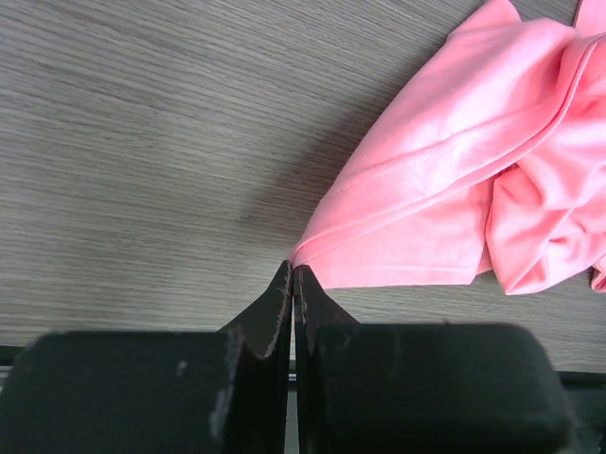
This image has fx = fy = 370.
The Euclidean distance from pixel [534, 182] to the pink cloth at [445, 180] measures 0.076 metres.
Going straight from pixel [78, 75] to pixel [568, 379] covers 0.443 metres.
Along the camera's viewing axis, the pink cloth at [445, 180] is 0.192 metres out.
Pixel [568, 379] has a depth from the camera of 0.341 metres.
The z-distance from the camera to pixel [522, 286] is 0.260 metres.
